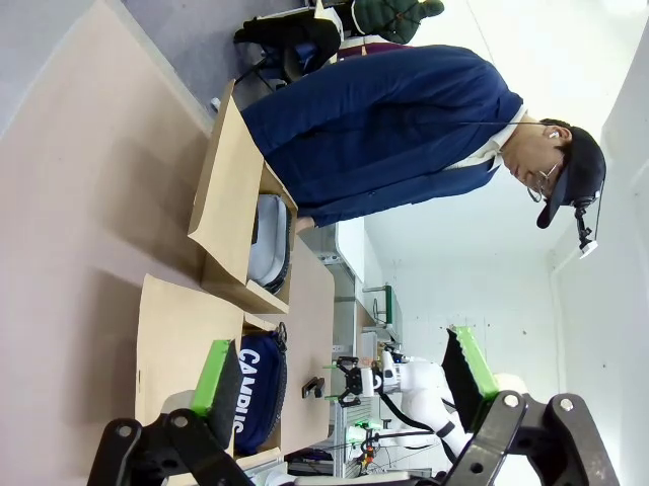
What's the camera's distance to the spot at 97,63?
36.3 centimetres.
How much distance separates the camera from the spot at 98,212?
38.3 centimetres.
How much distance lies between the spot at 97,63 and the spot at 581,339, point to point?
339.0 centimetres.
Give me the range from the camera to the spot at 596,342.
223.7 centimetres.
